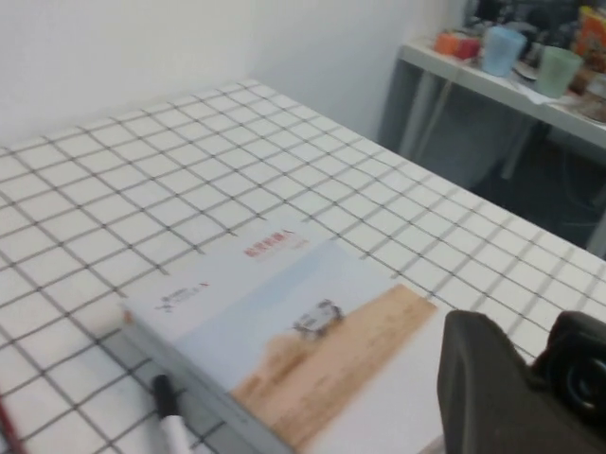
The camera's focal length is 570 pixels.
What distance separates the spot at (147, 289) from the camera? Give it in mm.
464 millimeters
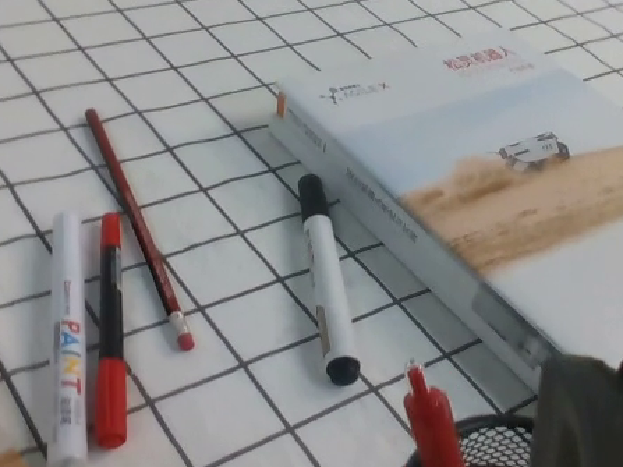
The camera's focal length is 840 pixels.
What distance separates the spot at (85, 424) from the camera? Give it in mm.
336 millimeters
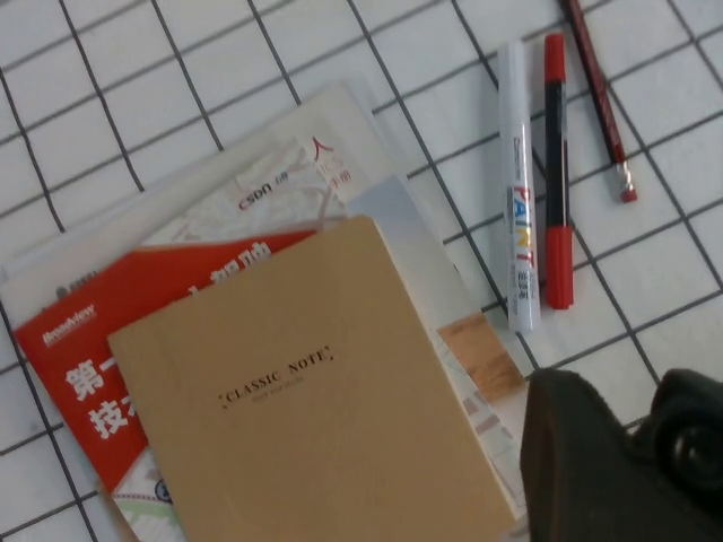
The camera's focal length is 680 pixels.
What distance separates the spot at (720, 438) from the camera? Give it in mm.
97 millimeters
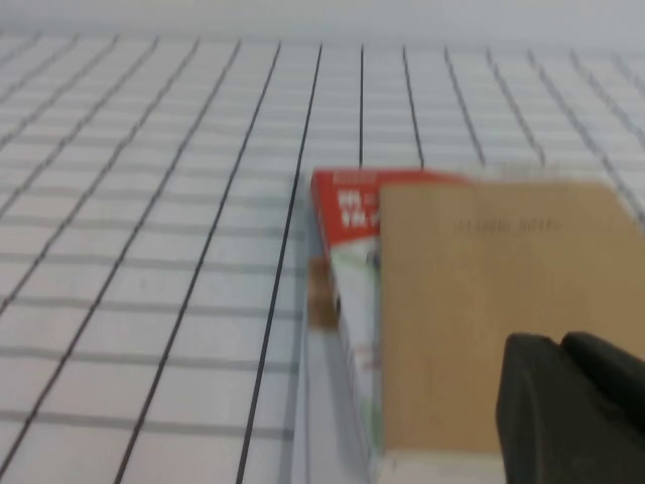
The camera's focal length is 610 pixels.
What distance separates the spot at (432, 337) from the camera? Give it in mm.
271 millimeters
